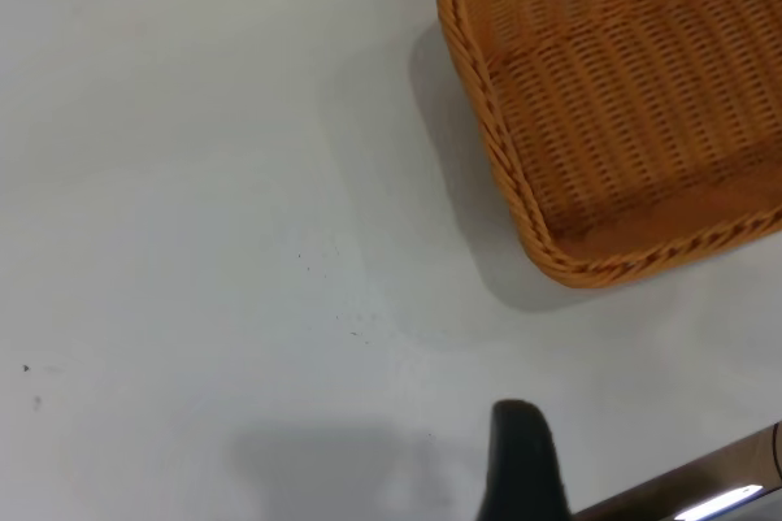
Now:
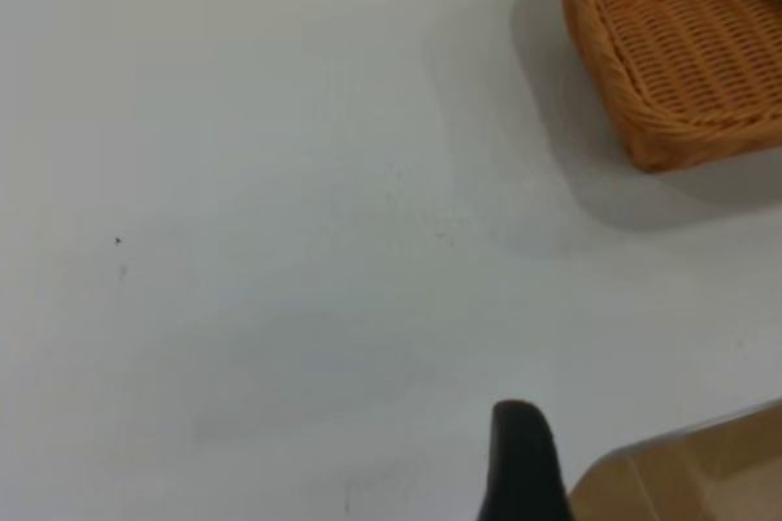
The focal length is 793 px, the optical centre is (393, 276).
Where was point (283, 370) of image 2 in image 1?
[214, 495]
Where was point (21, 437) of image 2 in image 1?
out of view
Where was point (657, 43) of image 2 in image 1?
[561, 110]
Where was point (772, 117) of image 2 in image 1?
[667, 253]
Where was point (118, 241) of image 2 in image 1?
[28, 369]
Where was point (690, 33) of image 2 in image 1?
[594, 94]
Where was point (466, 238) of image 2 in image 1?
[380, 334]
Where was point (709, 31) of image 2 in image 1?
[613, 92]
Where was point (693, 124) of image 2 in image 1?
[592, 271]
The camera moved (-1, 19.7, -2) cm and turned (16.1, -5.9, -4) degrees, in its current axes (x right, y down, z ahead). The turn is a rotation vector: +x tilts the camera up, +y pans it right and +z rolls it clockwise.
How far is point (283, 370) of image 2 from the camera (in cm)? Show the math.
Match in image 1: (214, 495)
Lens distortion: small
Without the rotation = (214, 495) rotated by (-16.1, 5.9, 4) degrees = (257, 743)
Parallax in y = 743 − 370 = 373 px
Pixels from centre = 743 − 276 = 467 px
Depth = (focal length × move down − pixels from centre × move ahead) / parallax = (793 × 19.7 − 467 × (-2)) / 373 = (15622.1 − (-934)) / 373 = 16556.1 / 373 = 44.4 cm
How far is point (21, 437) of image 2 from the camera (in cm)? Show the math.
Match in image 1: out of view, so can't triangulate
Depth by eye ≈ 42.9 cm
